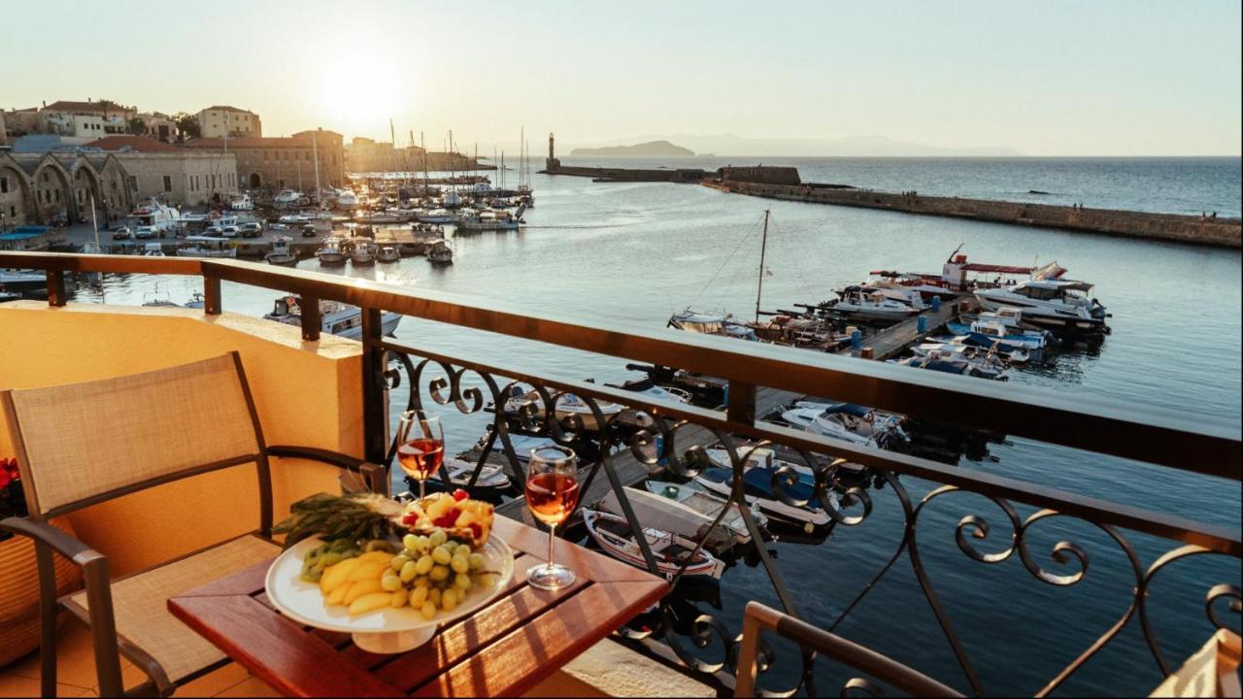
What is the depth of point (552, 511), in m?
1.565
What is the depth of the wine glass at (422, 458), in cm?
184.4
